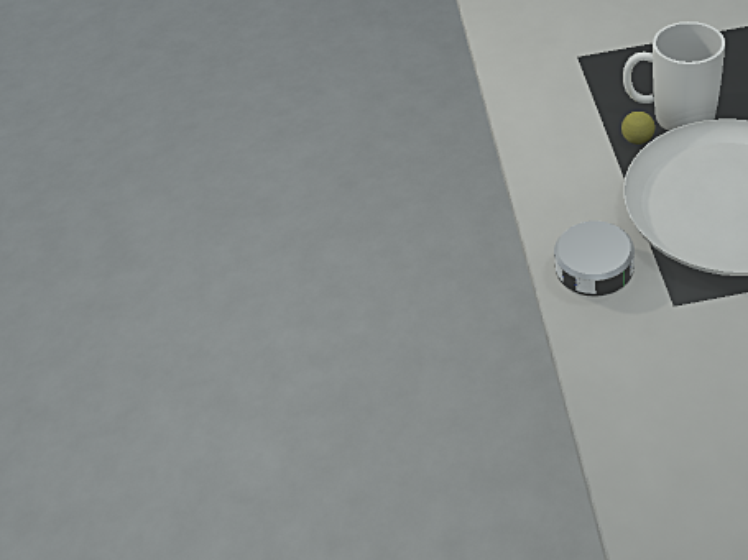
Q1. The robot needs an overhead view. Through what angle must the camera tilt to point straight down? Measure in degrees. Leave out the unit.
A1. 42

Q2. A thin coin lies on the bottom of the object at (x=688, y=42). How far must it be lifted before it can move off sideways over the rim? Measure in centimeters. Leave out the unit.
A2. 10.9

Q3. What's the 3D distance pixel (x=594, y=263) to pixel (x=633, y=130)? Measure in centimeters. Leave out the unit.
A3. 21.9

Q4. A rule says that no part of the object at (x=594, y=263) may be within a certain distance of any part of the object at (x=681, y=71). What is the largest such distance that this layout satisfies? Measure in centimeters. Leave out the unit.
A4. 19.4

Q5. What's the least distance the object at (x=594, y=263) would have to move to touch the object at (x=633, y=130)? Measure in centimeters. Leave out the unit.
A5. 15.1

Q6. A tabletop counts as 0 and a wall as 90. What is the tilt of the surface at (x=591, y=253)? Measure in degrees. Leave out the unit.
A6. 0

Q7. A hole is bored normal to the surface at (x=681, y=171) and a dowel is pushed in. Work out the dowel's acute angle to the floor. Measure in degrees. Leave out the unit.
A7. 90

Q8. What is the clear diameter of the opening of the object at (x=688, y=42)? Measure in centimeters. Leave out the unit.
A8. 7.6

